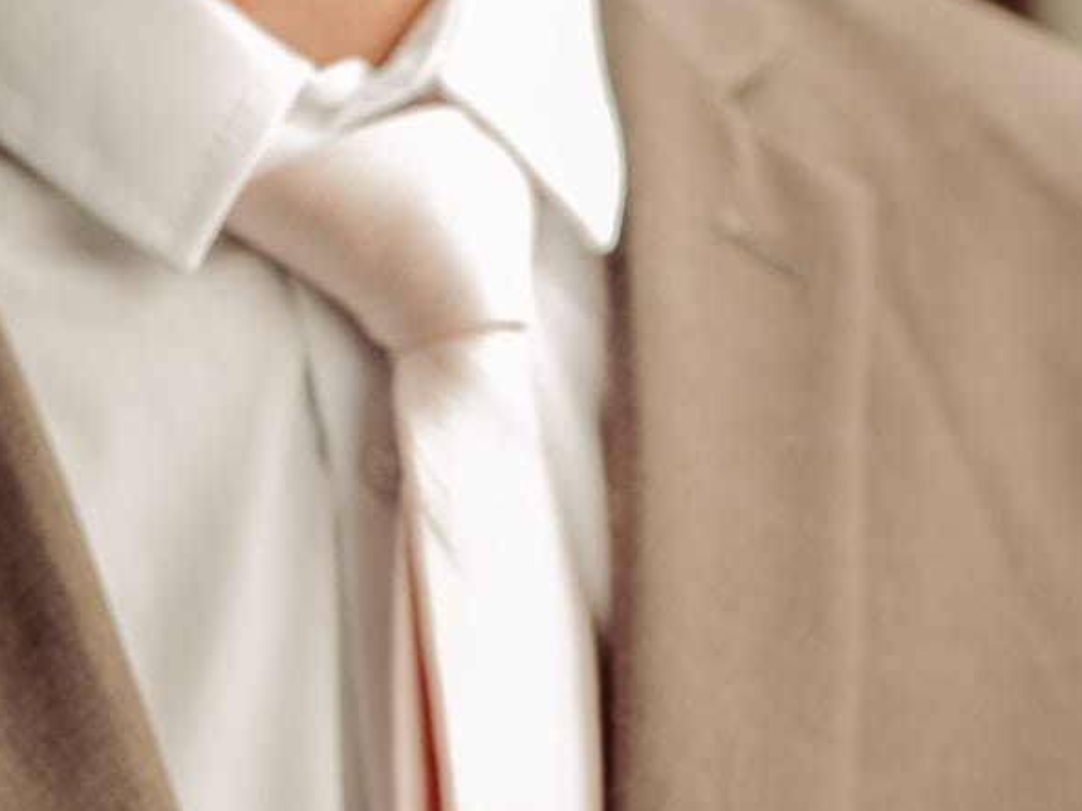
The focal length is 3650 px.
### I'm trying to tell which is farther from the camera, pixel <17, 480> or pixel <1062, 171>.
Pixel <1062, 171>.

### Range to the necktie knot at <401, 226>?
68.0 cm.

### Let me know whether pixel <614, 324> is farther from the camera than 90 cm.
No.

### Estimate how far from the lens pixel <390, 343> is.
69.2 cm.

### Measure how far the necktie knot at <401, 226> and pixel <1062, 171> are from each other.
16.6 cm.

